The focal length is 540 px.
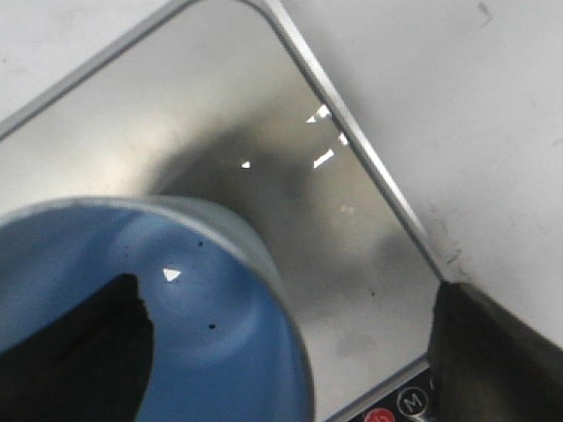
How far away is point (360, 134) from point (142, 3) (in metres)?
0.094

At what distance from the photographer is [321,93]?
0.171 metres

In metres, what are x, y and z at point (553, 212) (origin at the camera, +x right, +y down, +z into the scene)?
(0.105, 0.001, 0.208)

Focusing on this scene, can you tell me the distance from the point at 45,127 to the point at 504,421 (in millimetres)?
148

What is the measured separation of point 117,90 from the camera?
0.552 ft

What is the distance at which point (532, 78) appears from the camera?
0.202 m

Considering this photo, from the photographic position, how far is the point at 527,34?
20.0 centimetres

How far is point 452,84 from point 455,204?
0.046m

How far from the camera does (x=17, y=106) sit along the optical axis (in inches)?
7.98

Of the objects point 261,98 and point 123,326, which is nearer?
point 123,326

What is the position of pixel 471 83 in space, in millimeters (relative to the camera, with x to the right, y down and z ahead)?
(72, -48, 203)

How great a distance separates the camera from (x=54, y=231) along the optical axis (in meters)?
0.133

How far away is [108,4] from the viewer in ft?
0.646

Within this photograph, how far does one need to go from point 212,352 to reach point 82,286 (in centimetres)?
4.5

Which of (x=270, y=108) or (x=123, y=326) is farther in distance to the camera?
(x=270, y=108)

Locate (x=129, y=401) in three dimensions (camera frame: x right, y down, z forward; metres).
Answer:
(-0.029, 0.036, 0.106)

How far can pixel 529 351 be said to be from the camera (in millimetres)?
83

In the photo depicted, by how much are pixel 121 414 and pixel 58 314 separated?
4.9cm

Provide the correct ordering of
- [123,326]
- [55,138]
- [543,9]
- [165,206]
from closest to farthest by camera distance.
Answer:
[123,326] < [165,206] < [55,138] < [543,9]

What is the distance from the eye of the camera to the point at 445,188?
0.208 m

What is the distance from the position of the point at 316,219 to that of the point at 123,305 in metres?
0.085

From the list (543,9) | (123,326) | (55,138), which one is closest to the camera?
(123,326)

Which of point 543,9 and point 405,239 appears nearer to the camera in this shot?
point 405,239
